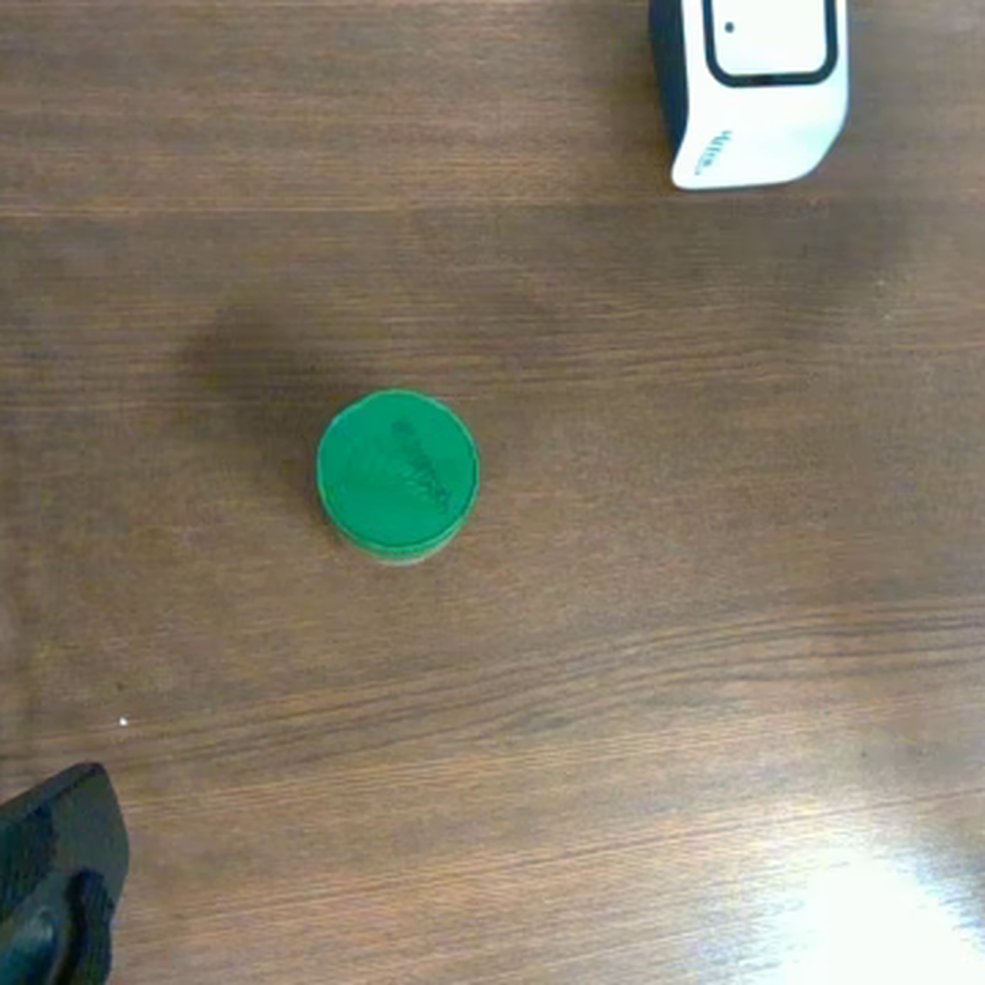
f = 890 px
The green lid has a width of 6 cm.
